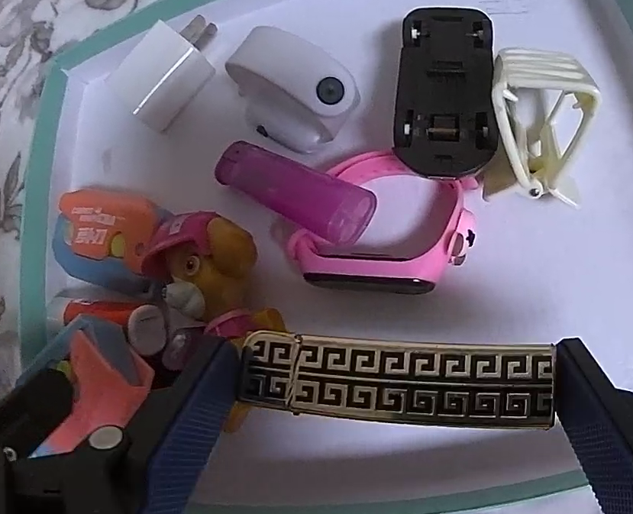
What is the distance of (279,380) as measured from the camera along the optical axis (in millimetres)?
113

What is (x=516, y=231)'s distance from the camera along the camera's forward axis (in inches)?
6.17

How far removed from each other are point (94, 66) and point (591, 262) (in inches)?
10.75

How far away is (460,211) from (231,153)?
0.308ft

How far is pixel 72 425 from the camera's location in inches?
5.74

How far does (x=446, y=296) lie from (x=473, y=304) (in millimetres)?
10

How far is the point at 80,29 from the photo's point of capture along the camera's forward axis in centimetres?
27.0

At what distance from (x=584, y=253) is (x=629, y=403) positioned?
0.088 m

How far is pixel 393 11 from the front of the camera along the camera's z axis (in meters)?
0.191

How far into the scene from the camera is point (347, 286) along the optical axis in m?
0.161

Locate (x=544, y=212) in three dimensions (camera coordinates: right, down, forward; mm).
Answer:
(81, -15, 154)

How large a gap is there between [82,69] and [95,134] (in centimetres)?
4.5

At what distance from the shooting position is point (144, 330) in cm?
17.7

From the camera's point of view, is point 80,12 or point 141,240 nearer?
point 141,240

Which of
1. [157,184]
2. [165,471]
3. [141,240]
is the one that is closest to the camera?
[165,471]

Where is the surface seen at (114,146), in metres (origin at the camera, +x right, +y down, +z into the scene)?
(-0.109, -0.056, 0.231)

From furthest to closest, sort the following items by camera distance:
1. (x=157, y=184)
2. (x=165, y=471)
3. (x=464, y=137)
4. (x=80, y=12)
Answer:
(x=80, y=12) > (x=157, y=184) > (x=464, y=137) > (x=165, y=471)

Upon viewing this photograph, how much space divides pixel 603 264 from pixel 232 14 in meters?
0.208

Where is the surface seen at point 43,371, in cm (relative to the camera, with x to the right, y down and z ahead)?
(-9.2, 3.9, 13.5)

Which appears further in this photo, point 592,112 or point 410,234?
point 410,234

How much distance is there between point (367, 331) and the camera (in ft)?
0.553

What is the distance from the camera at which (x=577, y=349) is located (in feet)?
0.304
